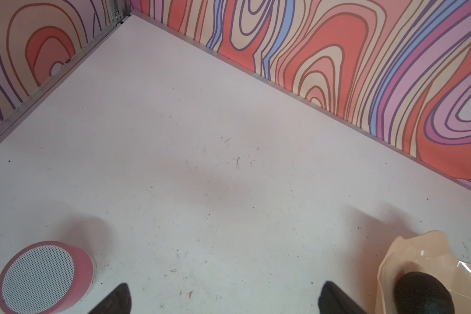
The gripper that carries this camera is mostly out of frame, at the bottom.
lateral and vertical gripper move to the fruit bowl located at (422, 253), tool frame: right: 324 mm, then down: 159 mm
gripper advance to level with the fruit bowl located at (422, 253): 180 mm
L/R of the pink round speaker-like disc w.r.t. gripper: left
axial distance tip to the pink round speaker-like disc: 70 mm
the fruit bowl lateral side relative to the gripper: right
